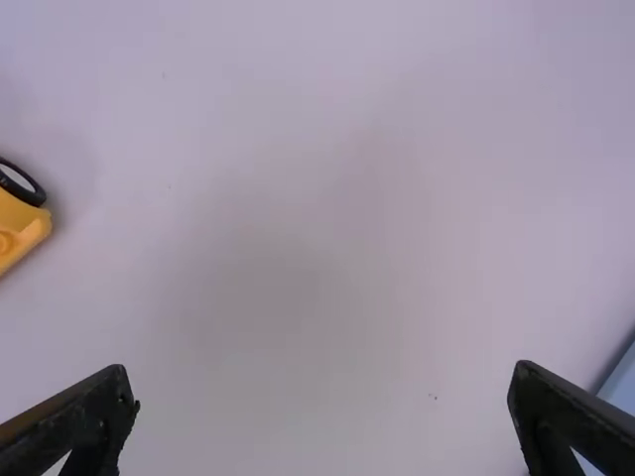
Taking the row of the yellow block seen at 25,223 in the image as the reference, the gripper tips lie below it.
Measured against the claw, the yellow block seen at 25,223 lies left.
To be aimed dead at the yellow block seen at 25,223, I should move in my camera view up.
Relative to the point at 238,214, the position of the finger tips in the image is lower.
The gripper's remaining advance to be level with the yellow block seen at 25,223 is 70 mm.
